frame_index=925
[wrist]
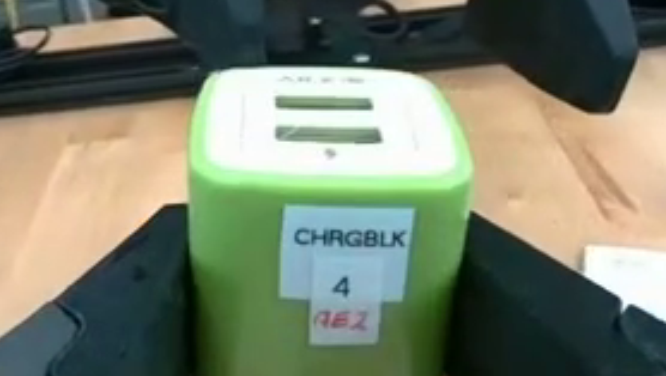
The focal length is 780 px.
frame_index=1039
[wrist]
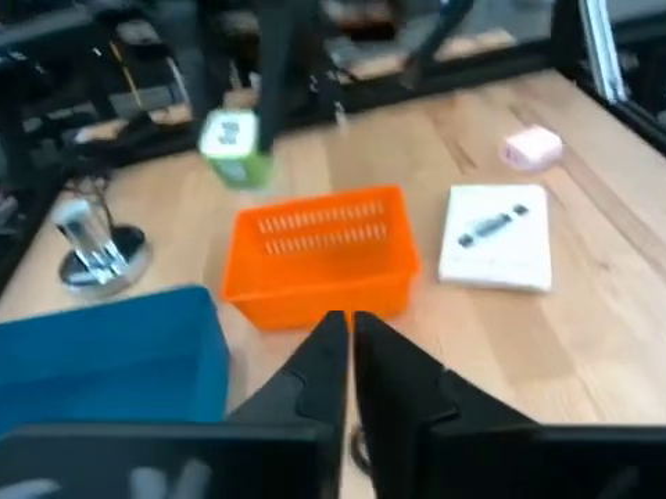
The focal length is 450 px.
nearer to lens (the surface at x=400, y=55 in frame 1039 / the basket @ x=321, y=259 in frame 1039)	The basket @ x=321, y=259 in frame 1039
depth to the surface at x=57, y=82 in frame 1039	97.9 in
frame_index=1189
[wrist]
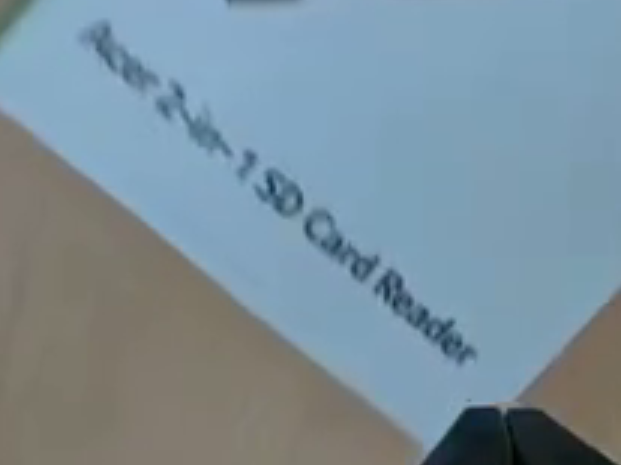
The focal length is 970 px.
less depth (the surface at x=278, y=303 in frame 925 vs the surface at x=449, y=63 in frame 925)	The surface at x=278, y=303 in frame 925
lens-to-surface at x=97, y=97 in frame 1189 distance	5.1 in
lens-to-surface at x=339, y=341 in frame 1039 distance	3.4 in
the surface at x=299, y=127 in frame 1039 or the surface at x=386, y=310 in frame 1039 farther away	The surface at x=299, y=127 in frame 1039
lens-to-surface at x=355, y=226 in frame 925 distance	3.5 in
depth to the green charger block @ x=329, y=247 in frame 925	3.5 in
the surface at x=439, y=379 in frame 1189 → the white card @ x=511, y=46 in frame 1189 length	1.8 in
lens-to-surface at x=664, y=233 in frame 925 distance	16.7 in
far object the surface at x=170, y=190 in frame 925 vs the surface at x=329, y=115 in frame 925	The surface at x=170, y=190 in frame 925
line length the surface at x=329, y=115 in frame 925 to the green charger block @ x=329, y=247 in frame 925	0.7 in
